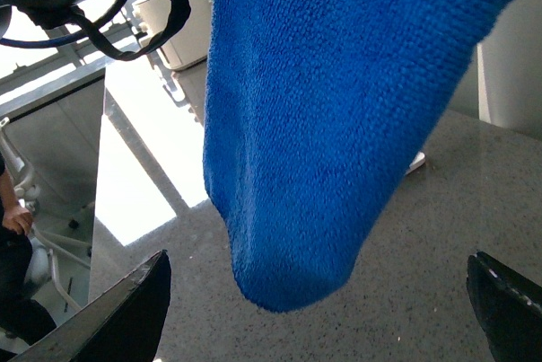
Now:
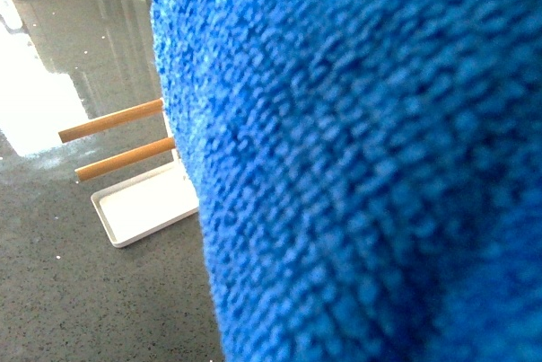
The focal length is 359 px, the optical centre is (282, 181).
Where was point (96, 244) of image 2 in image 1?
hidden
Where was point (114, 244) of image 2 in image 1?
hidden
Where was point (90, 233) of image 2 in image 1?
hidden
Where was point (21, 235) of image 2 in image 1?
[214, 244]
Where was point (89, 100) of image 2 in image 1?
hidden
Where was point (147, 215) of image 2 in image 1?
hidden
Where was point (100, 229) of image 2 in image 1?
hidden
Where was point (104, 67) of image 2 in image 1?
hidden
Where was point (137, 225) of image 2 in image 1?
hidden
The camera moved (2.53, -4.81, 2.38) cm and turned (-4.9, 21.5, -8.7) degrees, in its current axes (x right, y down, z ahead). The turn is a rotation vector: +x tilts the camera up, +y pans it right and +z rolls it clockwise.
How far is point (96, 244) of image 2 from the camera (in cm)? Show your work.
In image 1: hidden, so can't triangulate
Depth by eye ≈ 44.4 cm
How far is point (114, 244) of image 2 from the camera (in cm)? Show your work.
In image 1: hidden, so can't triangulate
Depth by eye ≈ 43.7 cm
